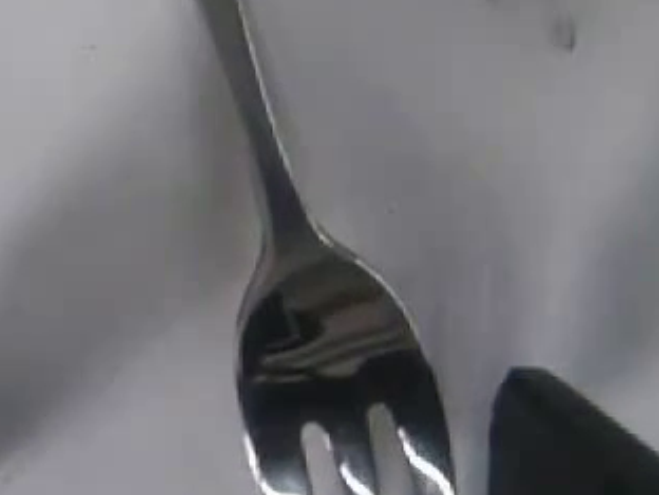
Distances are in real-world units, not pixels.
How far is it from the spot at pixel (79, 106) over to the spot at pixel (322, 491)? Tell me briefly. Best guess: 0.059 metres.
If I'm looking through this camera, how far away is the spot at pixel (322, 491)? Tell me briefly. That's 0.139 metres.
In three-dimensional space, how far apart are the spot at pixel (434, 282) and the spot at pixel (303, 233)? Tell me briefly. Looks like 0.019 metres.
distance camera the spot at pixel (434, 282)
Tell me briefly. Close to 0.140 metres.
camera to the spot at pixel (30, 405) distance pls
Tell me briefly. It's 0.132 metres away.
